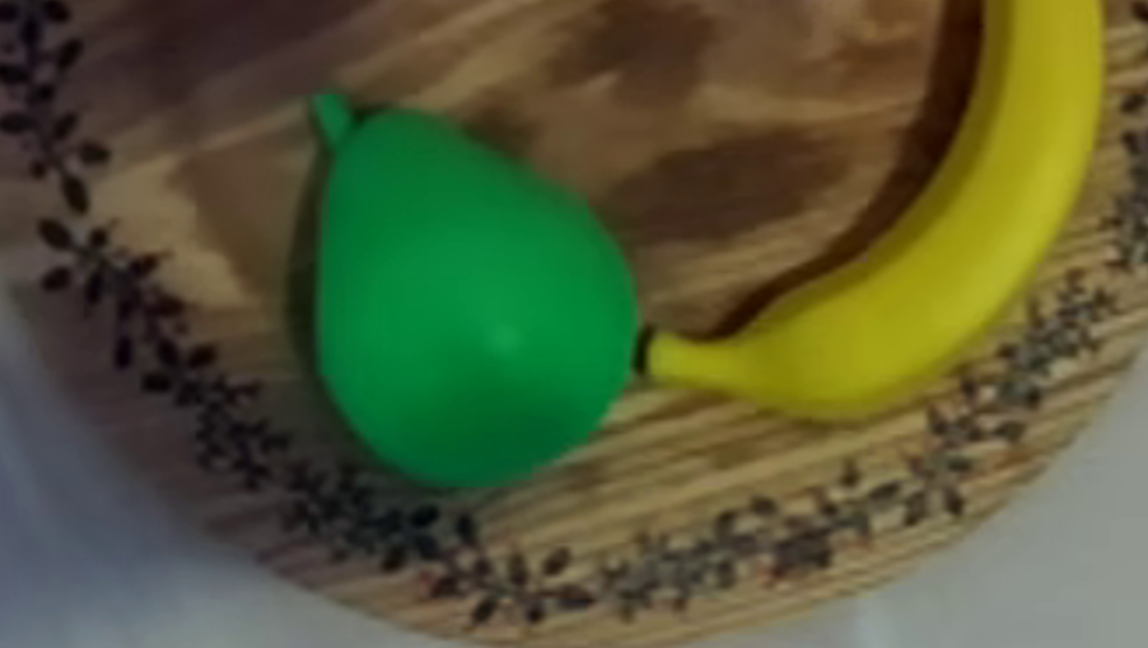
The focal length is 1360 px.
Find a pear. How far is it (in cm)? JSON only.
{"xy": [467, 324], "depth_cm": 27.6}
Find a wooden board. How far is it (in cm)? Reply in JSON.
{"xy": [736, 99], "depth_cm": 33.2}
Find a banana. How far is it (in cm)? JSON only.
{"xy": [859, 338], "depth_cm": 32.5}
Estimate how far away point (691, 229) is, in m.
0.339
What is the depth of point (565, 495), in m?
0.347
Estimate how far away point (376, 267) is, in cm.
27.8
